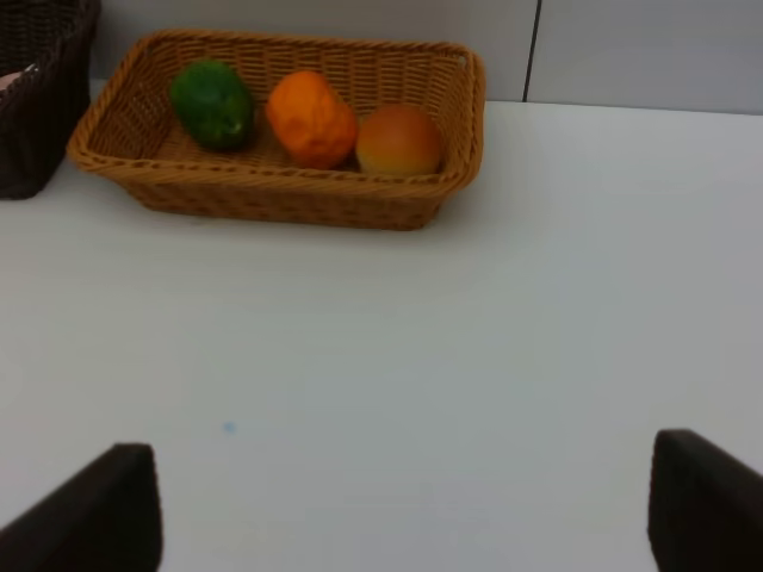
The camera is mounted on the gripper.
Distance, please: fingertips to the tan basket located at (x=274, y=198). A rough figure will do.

38 centimeters

